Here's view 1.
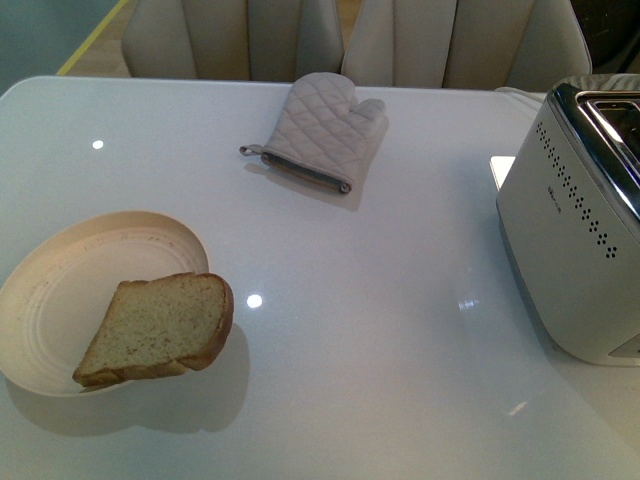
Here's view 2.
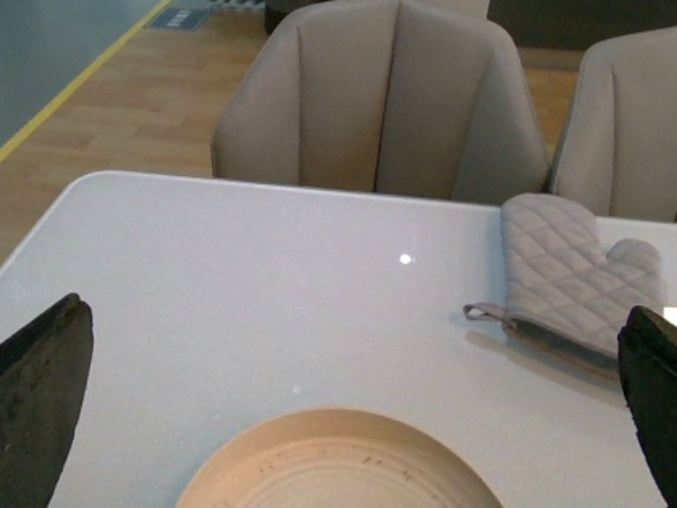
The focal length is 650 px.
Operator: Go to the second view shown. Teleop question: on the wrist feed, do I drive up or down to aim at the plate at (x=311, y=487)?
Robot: Down
